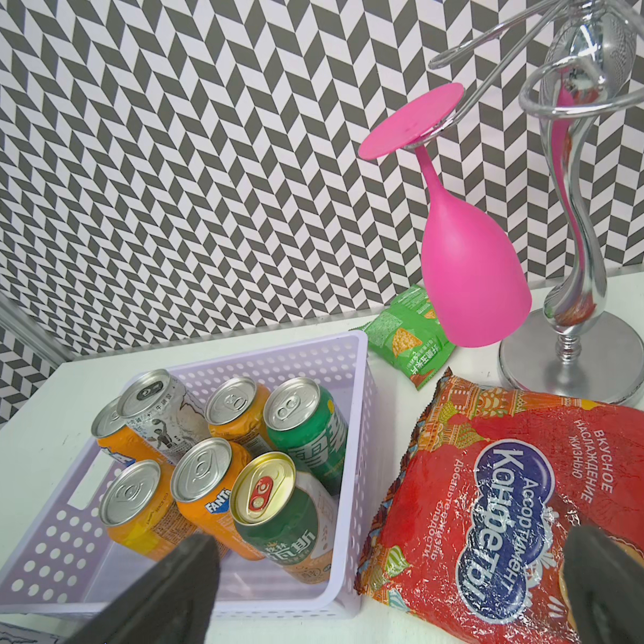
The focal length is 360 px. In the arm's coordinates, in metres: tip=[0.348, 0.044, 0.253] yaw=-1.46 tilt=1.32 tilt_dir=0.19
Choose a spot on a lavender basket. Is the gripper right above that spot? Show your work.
Lavender basket: pixel (350, 445)
Going straight down, the gripper lands: below the image
Gap right in the image ≈ -0.066 m
Gap up in the image ≈ 0.140 m
Image right, in the arm's axes = (cos(yaw), sin(yaw)) = (cos(-1.46), sin(-1.46)) = (0.111, -0.994)
Image up, in the arm's axes = (-sin(yaw), cos(yaw)) = (0.994, 0.111)
Move = gap right × image right + gap up × image up = -0.066 × (0.111, -0.994) + 0.140 × (0.994, 0.111) = (0.132, 0.081) m
Target = tip + move = (0.348, 0.044) + (0.132, 0.081) = (0.480, 0.125) m
Length of the move = √(0.132² + 0.081²) = 0.155 m
Lined up (within 0.02 m)? 0.155 ≥ 0.02, so no
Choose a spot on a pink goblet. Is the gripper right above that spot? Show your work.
Pink goblet: pixel (468, 268)
Going straight down, the gripper lands: below the image
Gap right in the image ≈ 0.056 m
Gap up in the image ≈ 0.199 m
Image right, in the arm's axes = (cos(yaw), sin(yaw)) = (cos(-1.46), sin(-1.46)) = (0.111, -0.994)
Image up, in the arm's axes = (-sin(yaw), cos(yaw)) = (0.994, 0.111)
Move = gap right × image right + gap up × image up = 0.056 × (0.111, -0.994) + 0.199 × (0.994, 0.111) = (0.204, -0.034) m
Target = tip + move = (0.348, 0.044) + (0.204, -0.034) = (0.552, 0.010) m
Length of the move = √(0.204² + (-0.034)²) = 0.207 m
Lined up (within 0.02 m)? 0.207 ≥ 0.02, so no
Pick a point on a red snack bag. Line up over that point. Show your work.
Red snack bag: pixel (551, 490)
Going straight down, the gripper lands: below the image
Gap right in the image ≈ 0.087 m
Gap up in the image ≈ 0.100 m
Image right, in the arm's axes = (cos(yaw), sin(yaw)) = (cos(-1.46), sin(-1.46)) = (0.111, -0.994)
Image up, in the arm's axes = (-sin(yaw), cos(yaw)) = (0.994, 0.111)
Move = gap right × image right + gap up × image up = 0.087 × (0.111, -0.994) + 0.100 × (0.994, 0.111) = (0.109, -0.075) m
Target = tip + move = (0.348, 0.044) + (0.109, -0.075) = (0.457, -0.031) m
Length of the move = √(0.109² + (-0.075)²) = 0.132 m
Lined up before moving (within 0.02 m)? 0.132 ≥ 0.02, so no
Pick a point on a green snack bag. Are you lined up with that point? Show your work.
Green snack bag: pixel (405, 340)
Going straight down, the gripper lands: below the image
Gap right in the image ≈ -0.015 m
Gap up in the image ≈ 0.305 m
Image right, in the arm's axes = (cos(yaw), sin(yaw)) = (cos(-1.46), sin(-1.46)) = (0.111, -0.994)
Image up, in the arm's axes = (-sin(yaw), cos(yaw)) = (0.994, 0.111)
Move = gap right × image right + gap up × image up = -0.015 × (0.111, -0.994) + 0.305 × (0.994, 0.111) = (0.302, 0.049) m
Target = tip + move = (0.348, 0.044) + (0.302, 0.049) = (0.650, 0.093) m
Length of the move = √(0.302² + 0.049²) = 0.306 m
Lined up (within 0.02 m)? 0.306 ≥ 0.02, so no
